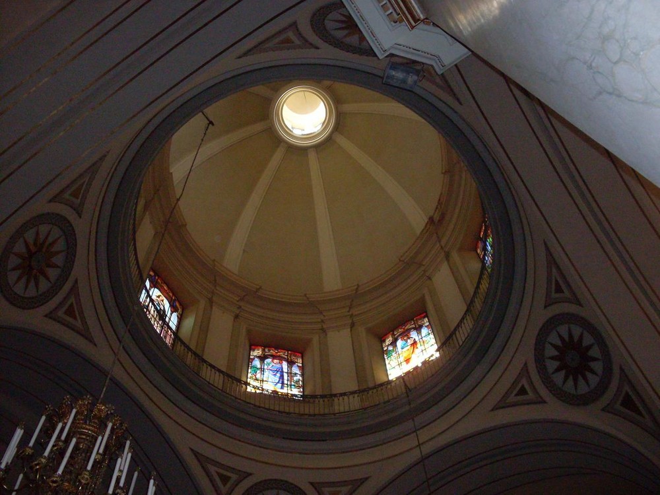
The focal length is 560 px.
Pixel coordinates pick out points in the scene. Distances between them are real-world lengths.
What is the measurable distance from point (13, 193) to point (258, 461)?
5.61 meters

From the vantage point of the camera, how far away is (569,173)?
19.6 ft

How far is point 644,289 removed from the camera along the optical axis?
607 cm

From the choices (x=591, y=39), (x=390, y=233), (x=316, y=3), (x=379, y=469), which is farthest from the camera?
(x=390, y=233)

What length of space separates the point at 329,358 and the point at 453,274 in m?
3.16

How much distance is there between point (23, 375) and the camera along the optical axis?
303 inches

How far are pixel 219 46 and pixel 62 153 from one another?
6.47 feet

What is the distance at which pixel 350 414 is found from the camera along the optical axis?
990cm

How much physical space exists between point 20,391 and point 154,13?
561 cm

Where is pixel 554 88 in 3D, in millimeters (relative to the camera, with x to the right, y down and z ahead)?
(756, -535, 1894)

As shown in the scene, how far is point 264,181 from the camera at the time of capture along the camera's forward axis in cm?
1533

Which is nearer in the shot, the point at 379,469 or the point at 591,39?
the point at 591,39

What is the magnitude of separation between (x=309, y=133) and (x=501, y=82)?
10162mm

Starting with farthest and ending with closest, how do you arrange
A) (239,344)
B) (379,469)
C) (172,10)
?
(239,344)
(379,469)
(172,10)

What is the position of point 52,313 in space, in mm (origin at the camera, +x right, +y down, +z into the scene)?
(-3769, 901, 7625)

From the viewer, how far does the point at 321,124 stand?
15711mm

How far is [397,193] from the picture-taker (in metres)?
14.4

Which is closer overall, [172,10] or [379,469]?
[172,10]

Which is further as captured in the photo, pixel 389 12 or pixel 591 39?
pixel 389 12

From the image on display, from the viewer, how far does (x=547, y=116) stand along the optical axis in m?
5.66

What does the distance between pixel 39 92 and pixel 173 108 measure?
261cm

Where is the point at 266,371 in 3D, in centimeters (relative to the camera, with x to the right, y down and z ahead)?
(-132, 261, 1176)

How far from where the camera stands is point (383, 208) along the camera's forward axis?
14570mm
